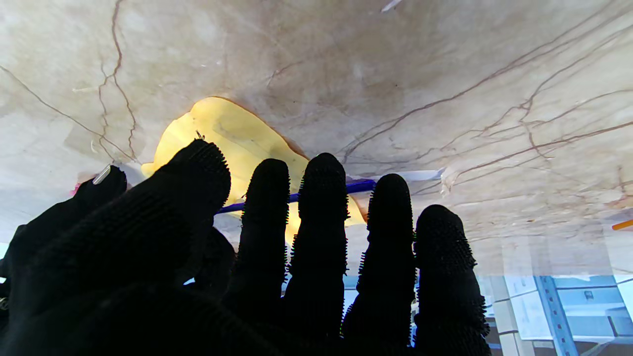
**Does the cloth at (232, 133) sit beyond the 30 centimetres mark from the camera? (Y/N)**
N.

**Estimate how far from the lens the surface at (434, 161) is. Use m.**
0.142 metres or so.

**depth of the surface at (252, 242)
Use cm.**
The surface at (252, 242) sits about 11.6 centimetres away.

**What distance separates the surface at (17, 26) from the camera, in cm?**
9.1 centimetres from the camera.

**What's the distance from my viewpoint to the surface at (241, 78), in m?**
0.103 metres from the camera.

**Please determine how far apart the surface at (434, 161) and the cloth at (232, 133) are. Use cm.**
About 10.5 centimetres apart.

